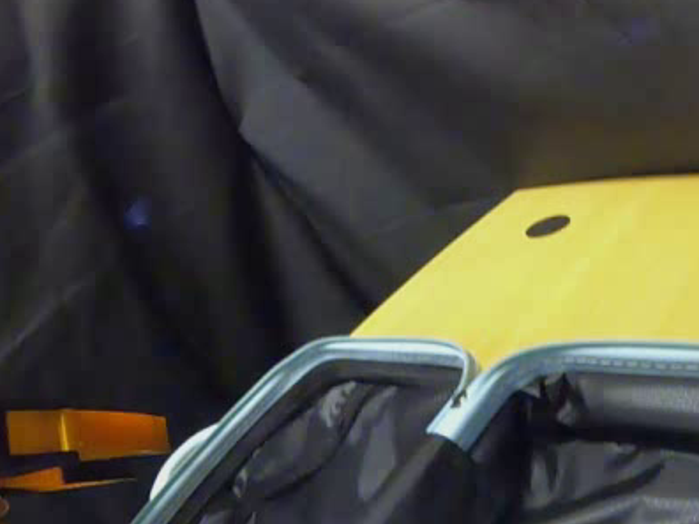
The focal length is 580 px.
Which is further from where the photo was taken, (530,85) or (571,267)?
(530,85)

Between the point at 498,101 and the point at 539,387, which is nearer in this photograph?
the point at 539,387

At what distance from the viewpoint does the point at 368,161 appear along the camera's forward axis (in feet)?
2.954

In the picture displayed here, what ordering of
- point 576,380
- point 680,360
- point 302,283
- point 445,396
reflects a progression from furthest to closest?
point 302,283 > point 445,396 > point 576,380 > point 680,360

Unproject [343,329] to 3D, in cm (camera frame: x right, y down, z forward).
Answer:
(-1.1, 13.6, 103.2)

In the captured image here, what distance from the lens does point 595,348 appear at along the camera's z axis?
28.2 centimetres

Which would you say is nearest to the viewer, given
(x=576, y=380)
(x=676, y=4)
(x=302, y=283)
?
(x=576, y=380)

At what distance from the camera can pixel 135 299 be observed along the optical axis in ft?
2.922

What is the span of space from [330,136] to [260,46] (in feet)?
0.731

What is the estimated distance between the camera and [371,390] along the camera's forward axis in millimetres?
427

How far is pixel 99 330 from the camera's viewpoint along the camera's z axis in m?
0.934

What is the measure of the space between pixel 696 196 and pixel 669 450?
1.382 ft

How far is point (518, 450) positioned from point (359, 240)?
701 mm

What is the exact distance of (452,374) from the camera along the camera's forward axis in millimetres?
365

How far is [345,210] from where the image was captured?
0.952 metres

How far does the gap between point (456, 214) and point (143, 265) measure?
50.0cm

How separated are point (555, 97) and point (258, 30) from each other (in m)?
0.499

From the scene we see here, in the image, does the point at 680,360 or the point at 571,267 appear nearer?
the point at 680,360

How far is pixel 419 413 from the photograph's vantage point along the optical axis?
1.187 feet

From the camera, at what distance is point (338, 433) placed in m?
0.408

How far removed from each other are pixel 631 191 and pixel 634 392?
1.506 feet

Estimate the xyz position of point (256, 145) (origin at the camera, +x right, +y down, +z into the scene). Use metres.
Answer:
(-0.169, -0.226, 0.948)

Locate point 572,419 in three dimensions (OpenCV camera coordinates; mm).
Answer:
(128, 102, 296)
